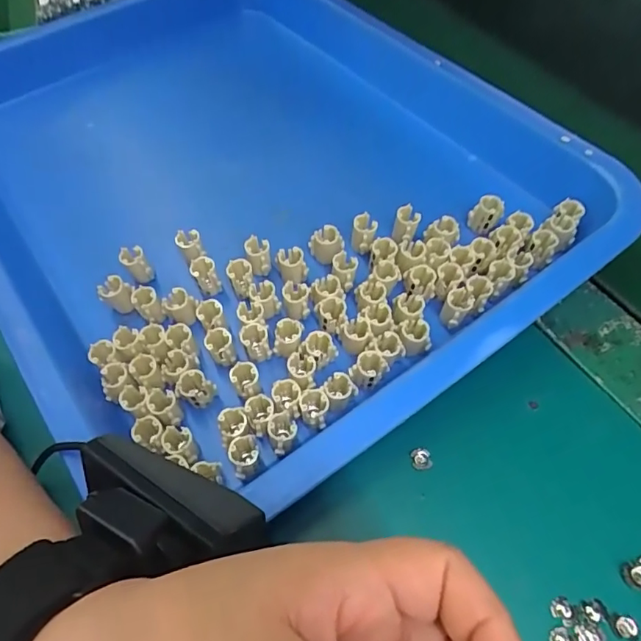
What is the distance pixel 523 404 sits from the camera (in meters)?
0.271

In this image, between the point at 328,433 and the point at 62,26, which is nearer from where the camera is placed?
the point at 328,433

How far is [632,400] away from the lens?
268 mm

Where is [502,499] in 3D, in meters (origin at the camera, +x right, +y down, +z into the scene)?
(0.086, 0.085, 0.245)

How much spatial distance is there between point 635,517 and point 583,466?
29 millimetres

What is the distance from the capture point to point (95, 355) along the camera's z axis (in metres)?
0.261

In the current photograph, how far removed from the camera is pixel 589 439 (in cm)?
26.0

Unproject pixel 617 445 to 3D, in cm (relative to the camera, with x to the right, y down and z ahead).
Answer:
(14.7, 6.2, 25.7)

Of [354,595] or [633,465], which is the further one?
[633,465]

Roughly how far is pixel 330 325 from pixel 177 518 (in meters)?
0.136

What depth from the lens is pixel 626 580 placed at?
0.731 ft

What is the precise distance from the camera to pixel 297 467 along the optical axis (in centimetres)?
21.6

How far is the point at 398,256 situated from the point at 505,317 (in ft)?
0.234

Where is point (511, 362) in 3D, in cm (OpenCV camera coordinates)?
(10.4, 2.3, 28.2)

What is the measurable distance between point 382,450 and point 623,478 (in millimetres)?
114

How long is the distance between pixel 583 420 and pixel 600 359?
0.038 meters

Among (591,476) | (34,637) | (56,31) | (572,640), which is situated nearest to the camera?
(34,637)

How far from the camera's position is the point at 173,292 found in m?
0.275

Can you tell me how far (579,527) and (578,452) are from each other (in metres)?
0.036

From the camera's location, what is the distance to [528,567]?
0.229 meters

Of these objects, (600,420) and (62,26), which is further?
(62,26)

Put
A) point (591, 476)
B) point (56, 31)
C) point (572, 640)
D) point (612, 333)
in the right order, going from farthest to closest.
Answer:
point (56, 31) → point (612, 333) → point (591, 476) → point (572, 640)

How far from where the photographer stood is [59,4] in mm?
460
